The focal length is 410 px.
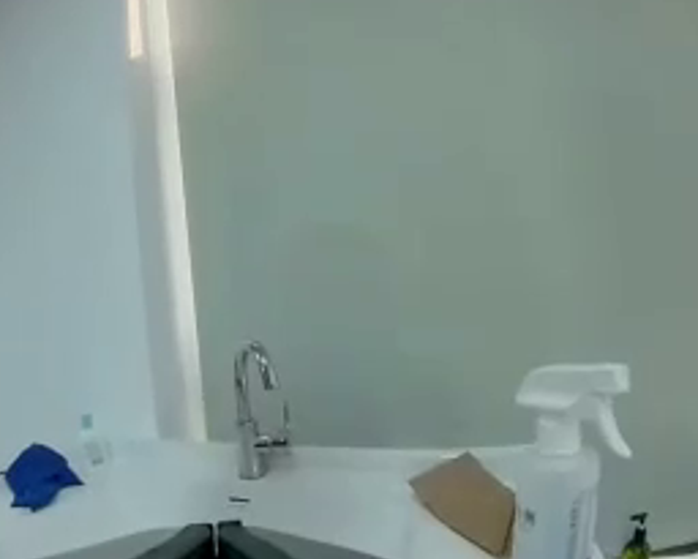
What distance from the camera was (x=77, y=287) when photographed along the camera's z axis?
2.841ft

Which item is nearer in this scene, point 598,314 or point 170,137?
point 598,314

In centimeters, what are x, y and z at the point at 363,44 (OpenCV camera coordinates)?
(5.7, -54.0, 92.7)

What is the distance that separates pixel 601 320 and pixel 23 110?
1.580 meters

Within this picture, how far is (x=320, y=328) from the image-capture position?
3.010 ft

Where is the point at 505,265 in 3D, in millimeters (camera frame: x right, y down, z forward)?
(317, -30, 857)

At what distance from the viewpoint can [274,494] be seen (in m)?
0.642

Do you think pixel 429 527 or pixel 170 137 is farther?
pixel 170 137

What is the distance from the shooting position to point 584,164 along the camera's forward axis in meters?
0.837

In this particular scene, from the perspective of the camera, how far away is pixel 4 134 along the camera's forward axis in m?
0.968

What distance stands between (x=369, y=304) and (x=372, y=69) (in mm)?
526

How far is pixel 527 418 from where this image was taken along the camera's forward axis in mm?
831

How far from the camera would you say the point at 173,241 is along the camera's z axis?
3.174ft

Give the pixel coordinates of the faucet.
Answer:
(252, 404)

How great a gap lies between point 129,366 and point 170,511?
1.205 feet

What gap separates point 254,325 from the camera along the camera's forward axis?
0.948 m

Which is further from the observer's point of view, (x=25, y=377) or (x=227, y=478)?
(x=25, y=377)

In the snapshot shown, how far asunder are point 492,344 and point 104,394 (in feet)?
2.872
